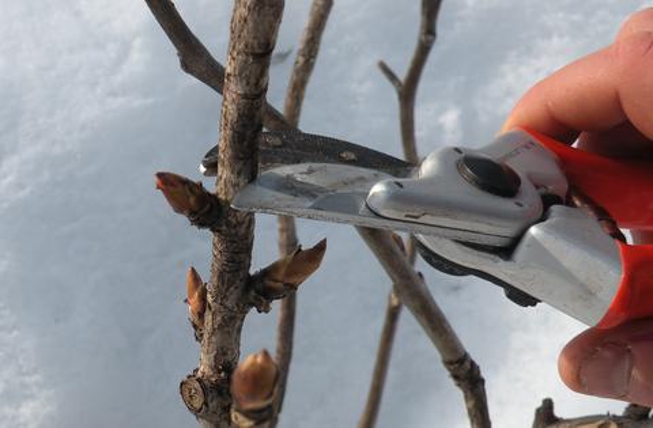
**Question:** How far does the camera sit from the tree bud located at column 255, row 382?
**Answer:** Close to 33.9 cm.

**Question:** I need the actual distance from the tree bud located at column 255, row 382 to the black pivot nut located at column 490, row 175, not the on-screen one.
**Answer:** Somewhere around 14.3 cm.

**Question:** For a two-finger grasp, how wide is the tree bud located at column 255, row 382?
**Answer:** I'd estimate 1.0 cm.

**Question:** what length is the tree bud located at column 255, row 382
**Answer:** It comes to about 1.5 cm.

**Question:** Please estimate the real-world length of the black pivot nut, taking its longest visible dimension.
**Answer:** My estimate is 2.0 cm.

